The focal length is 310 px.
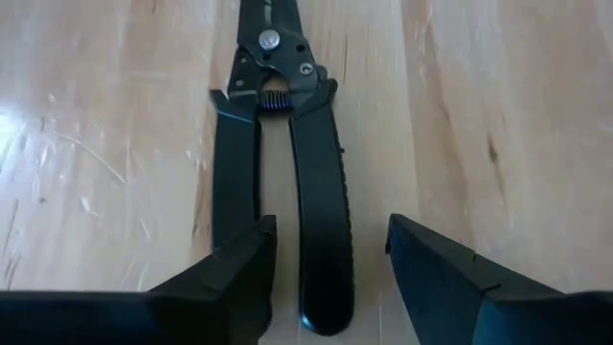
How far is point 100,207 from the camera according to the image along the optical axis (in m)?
0.122

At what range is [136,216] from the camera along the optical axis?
0.120m

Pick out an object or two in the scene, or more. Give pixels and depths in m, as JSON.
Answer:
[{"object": "pliers", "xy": [323, 192], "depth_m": 0.113}]

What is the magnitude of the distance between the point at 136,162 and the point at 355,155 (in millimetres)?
89

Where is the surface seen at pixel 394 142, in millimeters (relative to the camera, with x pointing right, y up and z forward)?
(34, 13, 125)

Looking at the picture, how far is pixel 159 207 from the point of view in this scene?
121 millimetres

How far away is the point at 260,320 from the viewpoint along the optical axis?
8.3 cm

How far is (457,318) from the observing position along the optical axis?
0.067m

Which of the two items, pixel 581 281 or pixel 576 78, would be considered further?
pixel 576 78

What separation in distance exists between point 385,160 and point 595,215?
0.080m

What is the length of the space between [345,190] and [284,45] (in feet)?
0.218

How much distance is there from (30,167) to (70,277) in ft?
0.167

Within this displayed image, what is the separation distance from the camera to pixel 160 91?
0.135m

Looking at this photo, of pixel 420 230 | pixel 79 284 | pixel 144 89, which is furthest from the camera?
pixel 144 89

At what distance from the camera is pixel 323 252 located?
108 mm

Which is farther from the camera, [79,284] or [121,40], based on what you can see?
[121,40]

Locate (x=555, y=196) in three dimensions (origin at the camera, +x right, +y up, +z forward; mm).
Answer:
(94, -8, 117)

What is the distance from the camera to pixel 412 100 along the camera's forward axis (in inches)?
5.09
